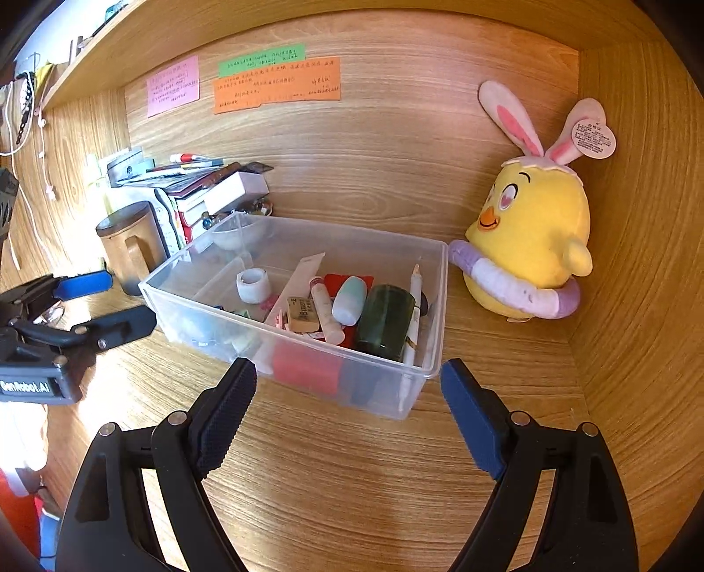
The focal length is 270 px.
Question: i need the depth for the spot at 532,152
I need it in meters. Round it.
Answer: 0.22 m

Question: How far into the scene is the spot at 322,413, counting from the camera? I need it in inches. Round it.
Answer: 8 in

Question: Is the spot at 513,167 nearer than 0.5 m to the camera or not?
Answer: yes

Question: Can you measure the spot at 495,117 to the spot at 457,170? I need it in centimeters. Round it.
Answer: 9 cm

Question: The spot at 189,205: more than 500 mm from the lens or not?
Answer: no

